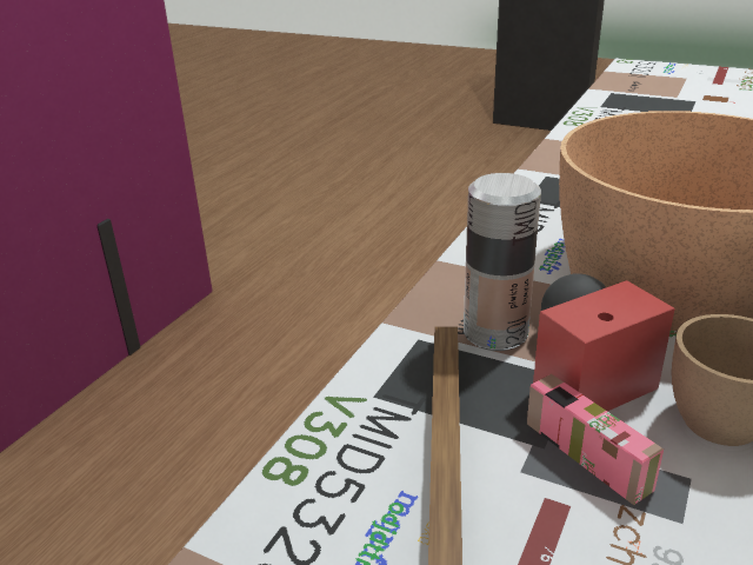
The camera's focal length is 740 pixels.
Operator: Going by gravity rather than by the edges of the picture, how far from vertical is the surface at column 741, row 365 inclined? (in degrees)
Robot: 13
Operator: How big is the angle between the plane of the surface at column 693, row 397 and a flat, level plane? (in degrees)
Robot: 83
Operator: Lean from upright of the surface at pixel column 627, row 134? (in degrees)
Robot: 4
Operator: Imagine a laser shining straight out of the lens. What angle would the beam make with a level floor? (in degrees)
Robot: 30
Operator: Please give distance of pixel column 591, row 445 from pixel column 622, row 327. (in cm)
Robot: 8
